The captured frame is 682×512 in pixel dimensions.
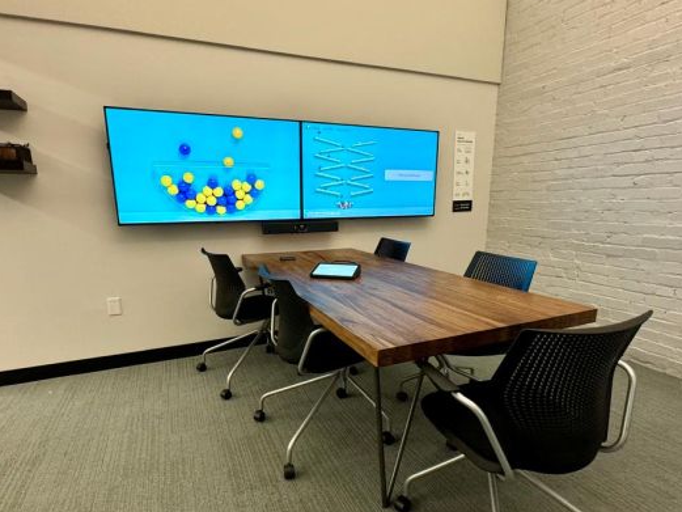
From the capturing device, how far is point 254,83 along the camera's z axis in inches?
108

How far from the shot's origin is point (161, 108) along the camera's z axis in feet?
8.38

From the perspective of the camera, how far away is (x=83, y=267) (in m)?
2.53

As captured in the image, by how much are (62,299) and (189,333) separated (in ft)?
2.75

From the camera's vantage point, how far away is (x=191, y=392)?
92.8 inches

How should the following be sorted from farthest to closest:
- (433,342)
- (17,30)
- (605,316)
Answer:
(605,316) > (17,30) > (433,342)

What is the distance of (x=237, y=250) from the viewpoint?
291 cm

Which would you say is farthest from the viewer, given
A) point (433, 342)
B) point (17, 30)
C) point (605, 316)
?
point (605, 316)

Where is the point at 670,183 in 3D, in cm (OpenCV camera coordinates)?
(222, -48, 239)

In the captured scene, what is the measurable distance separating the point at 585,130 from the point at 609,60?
0.49 m

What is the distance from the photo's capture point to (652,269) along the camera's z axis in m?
2.52

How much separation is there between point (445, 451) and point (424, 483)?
0.26 metres

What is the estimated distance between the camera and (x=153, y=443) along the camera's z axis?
6.13ft

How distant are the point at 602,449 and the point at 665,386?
1.79 m

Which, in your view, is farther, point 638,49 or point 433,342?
point 638,49

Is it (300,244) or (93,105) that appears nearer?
(93,105)

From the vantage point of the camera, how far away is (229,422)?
203 cm

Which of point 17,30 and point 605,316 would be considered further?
point 605,316

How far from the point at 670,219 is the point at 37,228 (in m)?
4.17

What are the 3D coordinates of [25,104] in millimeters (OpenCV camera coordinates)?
(-1896, -914, 2271)

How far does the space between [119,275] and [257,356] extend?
1.13 metres

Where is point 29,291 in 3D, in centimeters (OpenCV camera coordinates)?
(-202, 23, 244)

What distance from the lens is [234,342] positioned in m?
2.97
